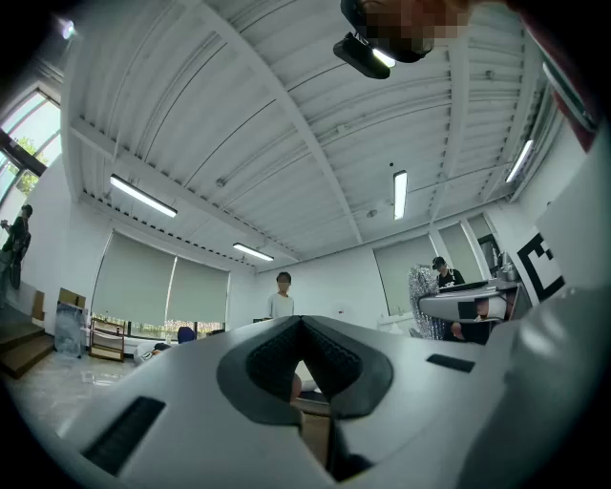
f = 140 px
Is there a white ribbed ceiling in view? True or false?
true
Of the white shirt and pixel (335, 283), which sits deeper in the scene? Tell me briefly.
Probably pixel (335, 283).
